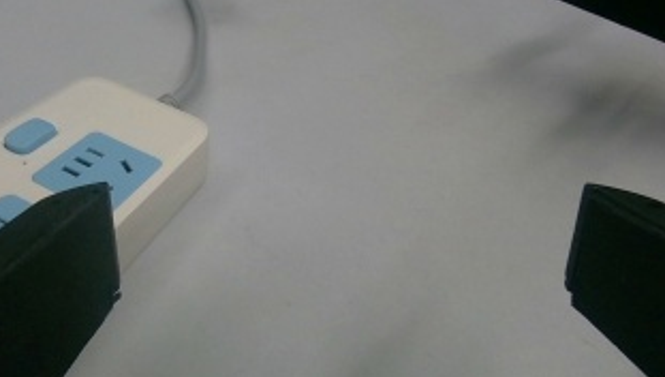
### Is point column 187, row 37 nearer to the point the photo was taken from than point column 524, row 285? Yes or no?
no

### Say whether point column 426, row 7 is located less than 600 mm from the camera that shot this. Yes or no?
yes

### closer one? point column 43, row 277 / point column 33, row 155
point column 43, row 277

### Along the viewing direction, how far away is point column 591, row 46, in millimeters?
446 mm

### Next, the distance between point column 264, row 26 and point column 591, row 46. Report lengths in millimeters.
313 mm

